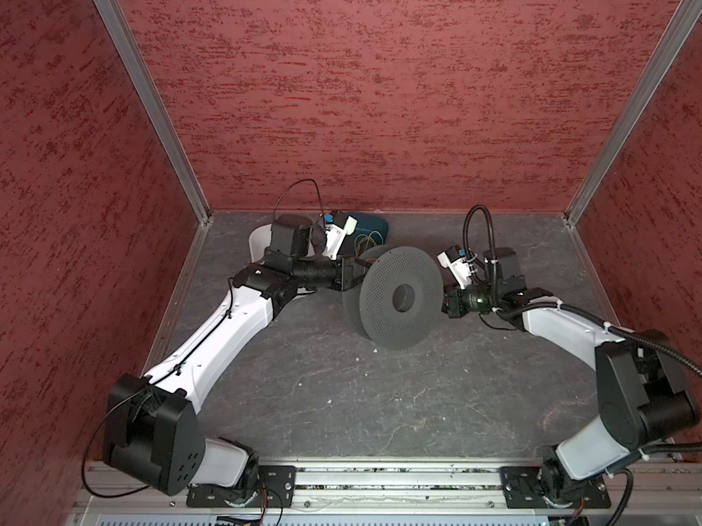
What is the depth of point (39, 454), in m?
0.666
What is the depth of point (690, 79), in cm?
82.0
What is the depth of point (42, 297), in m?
0.664
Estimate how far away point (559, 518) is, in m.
0.742
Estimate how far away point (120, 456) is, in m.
0.437
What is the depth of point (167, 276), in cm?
107.8
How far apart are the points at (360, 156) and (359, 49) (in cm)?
29.5
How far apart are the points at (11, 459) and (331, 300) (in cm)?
65.7
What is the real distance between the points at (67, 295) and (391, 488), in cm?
72.3
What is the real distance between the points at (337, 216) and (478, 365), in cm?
51.0
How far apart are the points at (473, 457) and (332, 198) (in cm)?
81.4
